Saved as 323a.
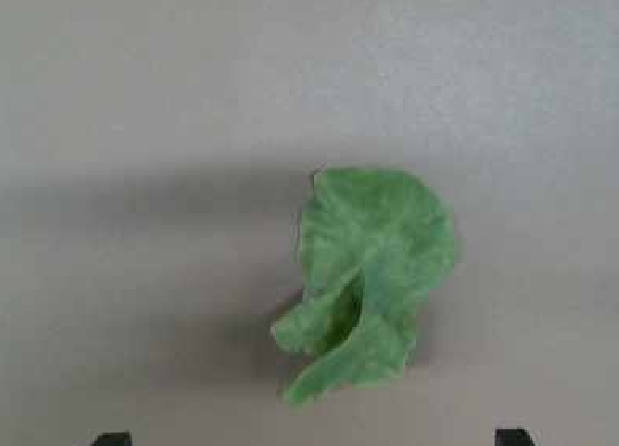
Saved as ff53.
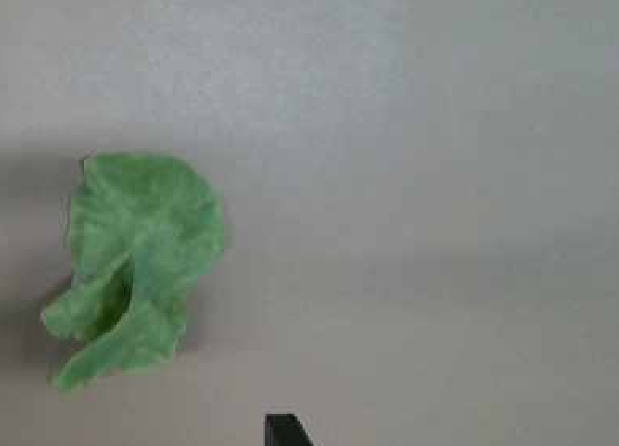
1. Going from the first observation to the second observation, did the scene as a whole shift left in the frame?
Yes
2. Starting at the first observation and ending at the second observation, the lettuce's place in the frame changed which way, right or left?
Left
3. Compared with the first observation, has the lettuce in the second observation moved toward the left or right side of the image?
Left
